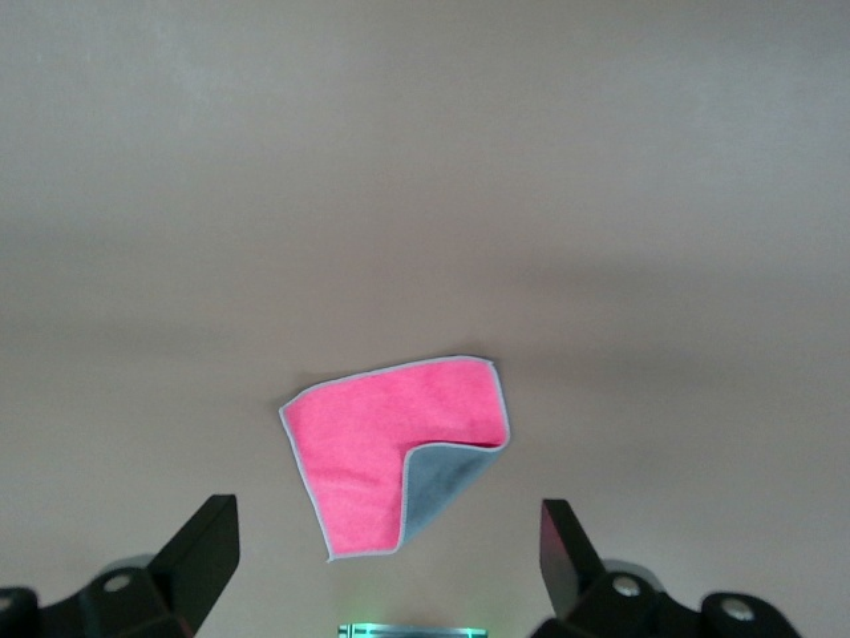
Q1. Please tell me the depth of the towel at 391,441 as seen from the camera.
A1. 58 centimeters

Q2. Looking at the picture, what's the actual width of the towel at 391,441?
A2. 24 centimeters

